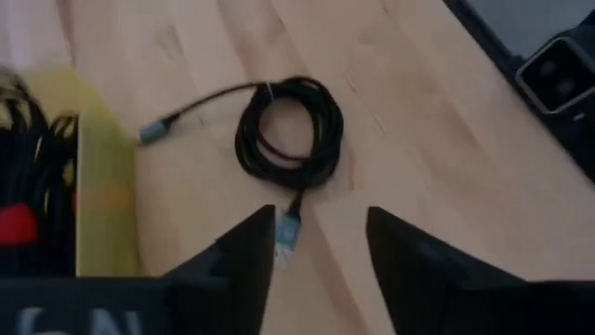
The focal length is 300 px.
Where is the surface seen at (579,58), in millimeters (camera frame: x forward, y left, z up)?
(199, -187, 75)

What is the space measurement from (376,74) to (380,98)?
23 millimetres

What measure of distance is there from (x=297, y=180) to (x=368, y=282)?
8.4cm

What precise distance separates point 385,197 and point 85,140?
194mm

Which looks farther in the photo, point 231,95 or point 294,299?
point 231,95

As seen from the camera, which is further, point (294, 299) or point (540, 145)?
point (540, 145)

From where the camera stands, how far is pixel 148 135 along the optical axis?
0.761 ft

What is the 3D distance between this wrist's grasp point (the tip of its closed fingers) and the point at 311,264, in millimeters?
104

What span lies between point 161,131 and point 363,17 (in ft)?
0.678

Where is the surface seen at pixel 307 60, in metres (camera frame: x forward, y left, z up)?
(0.262, -0.006, 0.096)

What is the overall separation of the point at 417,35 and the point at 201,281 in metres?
0.288

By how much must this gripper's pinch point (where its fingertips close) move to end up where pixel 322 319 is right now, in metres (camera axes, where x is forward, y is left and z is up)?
(0.082, -0.004, -0.076)

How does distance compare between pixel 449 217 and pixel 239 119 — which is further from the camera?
pixel 239 119

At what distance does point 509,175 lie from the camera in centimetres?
22.6

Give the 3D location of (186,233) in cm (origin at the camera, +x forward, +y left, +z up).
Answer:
(21.0, 7.9, -4.4)

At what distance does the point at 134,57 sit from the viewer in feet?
0.869

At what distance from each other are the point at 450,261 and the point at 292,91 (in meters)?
0.193

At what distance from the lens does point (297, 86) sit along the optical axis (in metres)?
0.237

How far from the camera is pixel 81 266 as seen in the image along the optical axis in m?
0.136

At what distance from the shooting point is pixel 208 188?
0.222m

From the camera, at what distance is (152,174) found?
0.225m

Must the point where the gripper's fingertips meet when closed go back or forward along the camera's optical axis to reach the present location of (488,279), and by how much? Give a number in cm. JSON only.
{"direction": "back", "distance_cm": 5.0}

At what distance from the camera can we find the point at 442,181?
0.734 ft

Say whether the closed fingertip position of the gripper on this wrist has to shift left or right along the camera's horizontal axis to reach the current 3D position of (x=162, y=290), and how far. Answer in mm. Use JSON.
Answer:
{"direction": "left", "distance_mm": 26}

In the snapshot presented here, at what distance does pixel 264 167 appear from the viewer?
0.714 ft
